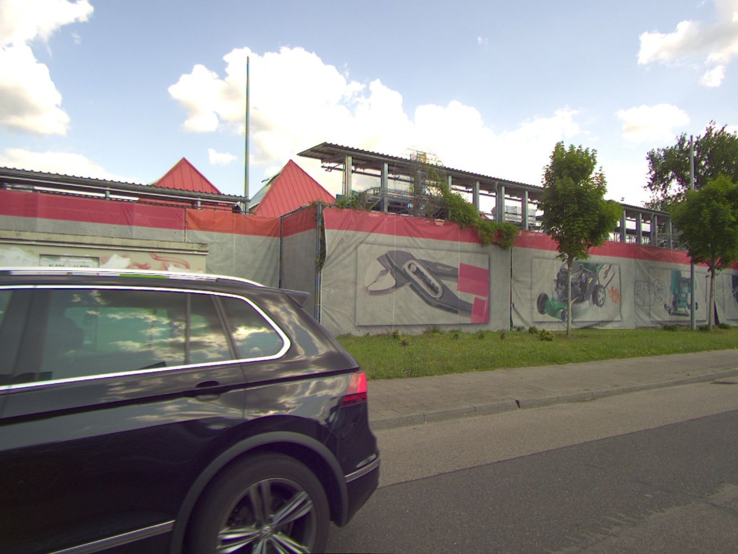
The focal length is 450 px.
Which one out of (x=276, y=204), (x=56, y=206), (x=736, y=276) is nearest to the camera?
(x=56, y=206)

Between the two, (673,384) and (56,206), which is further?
(56,206)

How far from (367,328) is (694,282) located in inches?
1186

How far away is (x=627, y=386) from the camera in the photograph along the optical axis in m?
9.45

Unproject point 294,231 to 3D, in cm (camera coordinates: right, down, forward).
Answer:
(-254, -150, 1534)

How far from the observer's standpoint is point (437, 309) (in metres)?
16.6

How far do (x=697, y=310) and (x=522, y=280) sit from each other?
14.3m

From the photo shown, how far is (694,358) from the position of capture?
511 inches

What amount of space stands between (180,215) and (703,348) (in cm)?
1767

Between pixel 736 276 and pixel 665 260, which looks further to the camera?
pixel 736 276

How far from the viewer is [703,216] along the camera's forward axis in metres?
20.8

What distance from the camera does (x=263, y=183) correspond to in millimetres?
48899

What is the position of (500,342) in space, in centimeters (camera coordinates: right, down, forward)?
(391, 187, 1376)

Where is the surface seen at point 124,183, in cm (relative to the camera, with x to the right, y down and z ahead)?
(-776, -286, 1401)

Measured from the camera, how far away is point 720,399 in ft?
25.4

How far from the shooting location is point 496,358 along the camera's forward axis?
1088cm

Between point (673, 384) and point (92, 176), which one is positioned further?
point (92, 176)

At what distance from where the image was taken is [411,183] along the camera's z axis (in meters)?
16.0

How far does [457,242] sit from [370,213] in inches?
155

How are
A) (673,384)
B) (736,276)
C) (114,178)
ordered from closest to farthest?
(673,384) → (114,178) → (736,276)

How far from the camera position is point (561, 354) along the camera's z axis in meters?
12.0

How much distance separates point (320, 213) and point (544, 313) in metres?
11.2

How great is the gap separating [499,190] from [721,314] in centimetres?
1840
